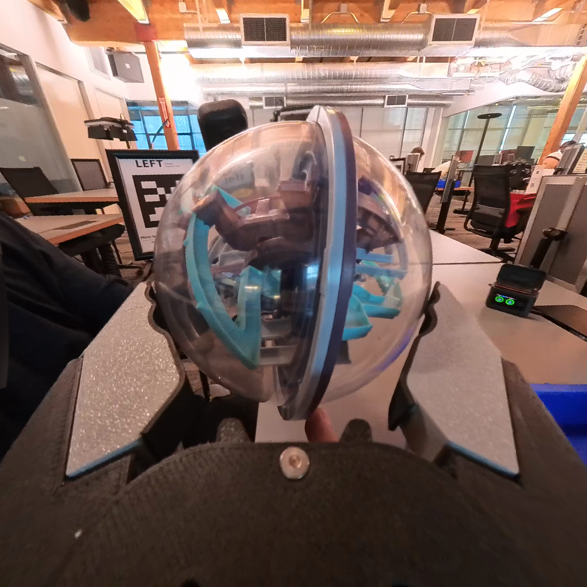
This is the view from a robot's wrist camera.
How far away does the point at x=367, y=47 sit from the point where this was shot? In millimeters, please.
The depth is 3751 mm.
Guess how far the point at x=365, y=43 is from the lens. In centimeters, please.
369.1 cm or so.
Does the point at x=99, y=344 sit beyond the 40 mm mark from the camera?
yep
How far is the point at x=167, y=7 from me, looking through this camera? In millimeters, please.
Estimated at 3845 mm.
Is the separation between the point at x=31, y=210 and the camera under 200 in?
yep
